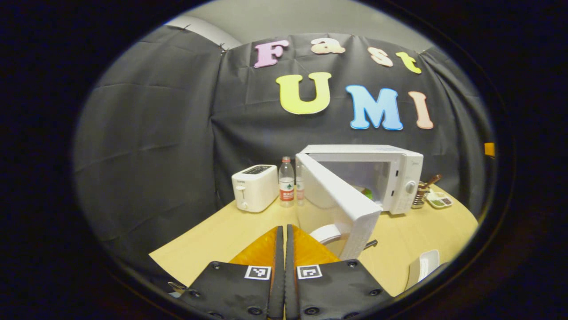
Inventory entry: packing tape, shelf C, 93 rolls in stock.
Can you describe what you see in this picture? Through a round fisheye view, my gripper faces a light wooden table with a white toaster, a bottle and an open white microwave, in front of a black backdrop with colourful letters spelling 'Fast UMI'.
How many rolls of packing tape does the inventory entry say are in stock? The entry lists 93 rolls of packing tape in stock.
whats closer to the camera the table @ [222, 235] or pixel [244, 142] the table @ [222, 235]
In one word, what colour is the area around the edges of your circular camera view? Black
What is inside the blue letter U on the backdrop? The letter U on the backdrop is yellow, not blue, and only the dark backdrop shows inside it.
